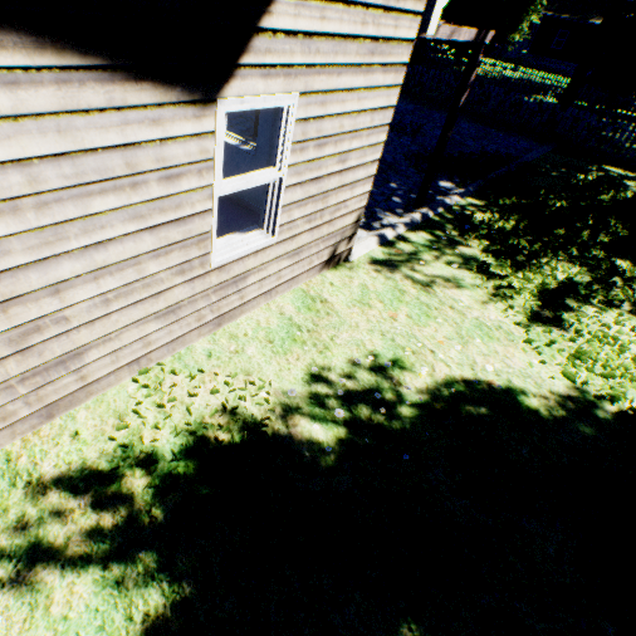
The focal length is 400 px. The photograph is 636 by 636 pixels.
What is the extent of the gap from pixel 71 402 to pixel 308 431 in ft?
7.57

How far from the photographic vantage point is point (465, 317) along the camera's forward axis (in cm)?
627

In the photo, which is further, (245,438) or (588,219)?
(588,219)

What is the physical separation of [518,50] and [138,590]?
69.7 metres

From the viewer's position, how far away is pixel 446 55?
2959cm

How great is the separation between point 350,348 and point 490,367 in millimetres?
1845

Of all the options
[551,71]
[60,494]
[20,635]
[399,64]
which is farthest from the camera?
[551,71]

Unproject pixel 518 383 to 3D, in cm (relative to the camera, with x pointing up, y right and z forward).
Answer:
(-85, 252, 532)

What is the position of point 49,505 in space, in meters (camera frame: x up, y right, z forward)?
(-1.49, -2.13, 2.96)

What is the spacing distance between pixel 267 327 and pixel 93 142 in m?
2.97

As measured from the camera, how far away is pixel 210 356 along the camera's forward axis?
456 centimetres

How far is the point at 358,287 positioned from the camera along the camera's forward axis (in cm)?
632

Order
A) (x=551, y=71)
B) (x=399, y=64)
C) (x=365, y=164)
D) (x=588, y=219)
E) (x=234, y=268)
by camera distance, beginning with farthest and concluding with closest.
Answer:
(x=551, y=71), (x=588, y=219), (x=365, y=164), (x=399, y=64), (x=234, y=268)

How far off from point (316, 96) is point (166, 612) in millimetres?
4679

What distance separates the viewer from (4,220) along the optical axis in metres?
2.41

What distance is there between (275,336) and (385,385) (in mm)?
1462

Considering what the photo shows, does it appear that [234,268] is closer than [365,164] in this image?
Yes

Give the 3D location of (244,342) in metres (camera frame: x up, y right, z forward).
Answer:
(-0.31, -0.91, 4.85)

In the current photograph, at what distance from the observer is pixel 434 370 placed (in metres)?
5.19

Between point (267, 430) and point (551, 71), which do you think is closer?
point (267, 430)

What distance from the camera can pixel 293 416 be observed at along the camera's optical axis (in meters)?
4.16

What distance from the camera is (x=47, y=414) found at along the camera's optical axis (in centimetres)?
342

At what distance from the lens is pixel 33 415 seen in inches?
130
